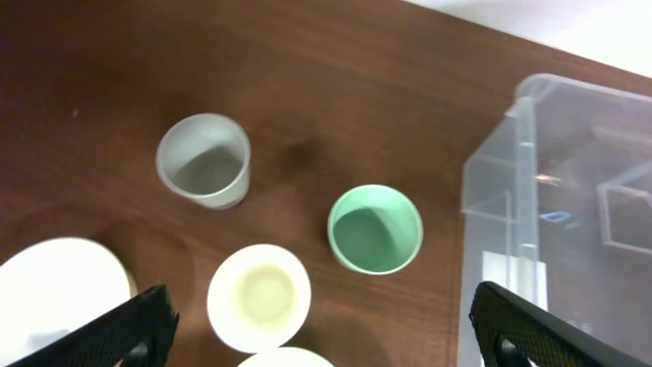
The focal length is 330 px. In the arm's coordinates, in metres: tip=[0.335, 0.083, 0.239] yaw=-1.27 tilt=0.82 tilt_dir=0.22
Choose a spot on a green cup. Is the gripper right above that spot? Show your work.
Green cup: at (374, 218)
Spot straight below the gripper: (305, 306)
Offset right in the image ≈ 0.071 m
Offset up in the image ≈ 0.088 m
Image right, in the arm's axes = (cos(yaw), sin(yaw)) = (cos(-1.27), sin(-1.27)) = (0.296, -0.955)
Image up, in the arm's axes = (-sin(yaw), cos(yaw)) = (0.955, 0.296)
Move = offset right * image right + offset up * image up = 0.071 * (0.296, -0.955) + 0.088 * (0.955, 0.296) = (0.105, -0.042) m
Target = tip + move = (0.335, 0.083) + (0.105, -0.042) = (0.440, 0.041) m
Length of the move = sqrt(0.105^2 + (-0.042)^2) = 0.113 m
Lined up (within 0.02 m)? 0.113 >= 0.02, so no
